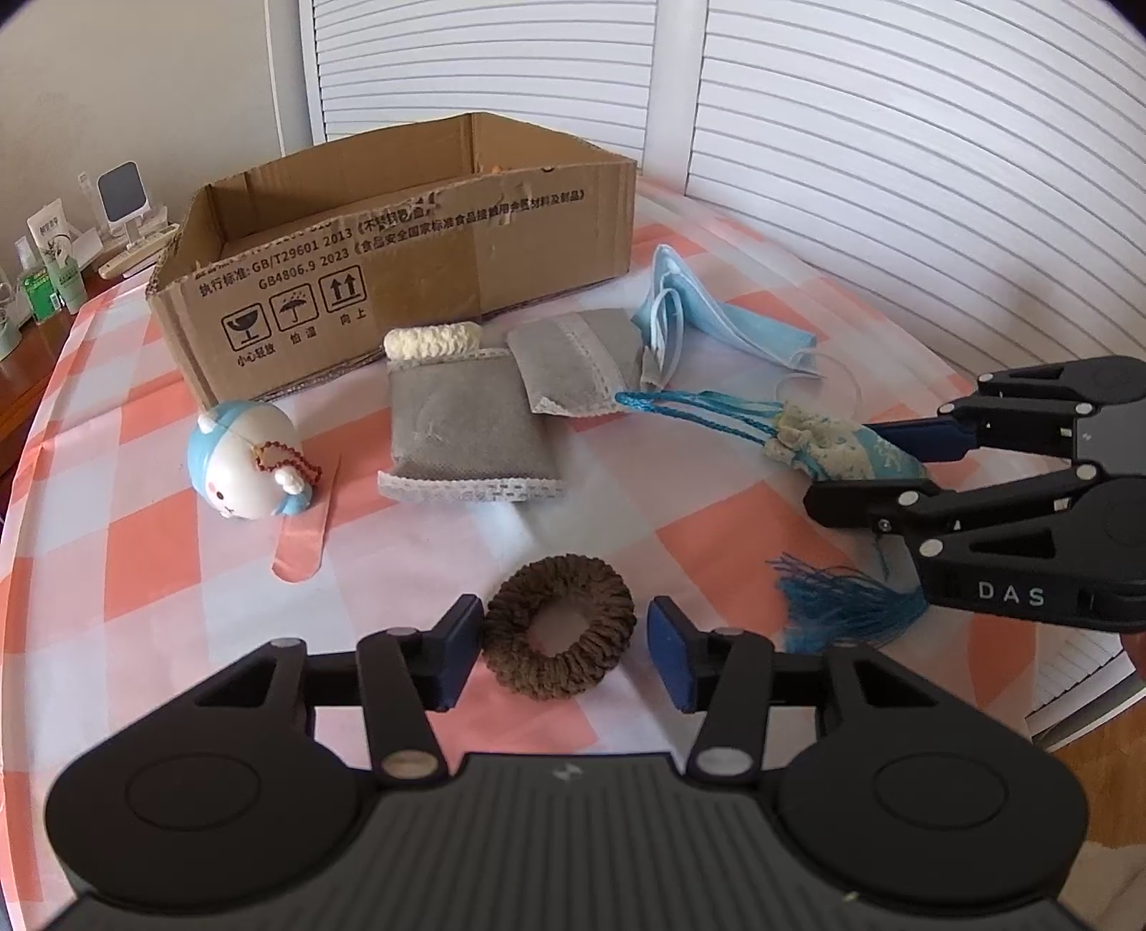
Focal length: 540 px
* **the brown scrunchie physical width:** 44 millimeters
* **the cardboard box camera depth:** 192 millimeters
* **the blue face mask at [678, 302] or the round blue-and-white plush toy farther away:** the blue face mask
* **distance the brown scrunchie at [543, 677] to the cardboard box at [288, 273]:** 188 millimeters
